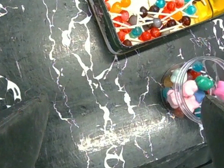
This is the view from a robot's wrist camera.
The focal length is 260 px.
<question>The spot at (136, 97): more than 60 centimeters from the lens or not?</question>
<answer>No</answer>
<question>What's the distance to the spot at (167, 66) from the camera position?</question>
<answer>35.9 centimeters</answer>
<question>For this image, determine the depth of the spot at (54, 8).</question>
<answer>32.9 centimeters</answer>
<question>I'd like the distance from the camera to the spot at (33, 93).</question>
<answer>32.1 centimeters</answer>
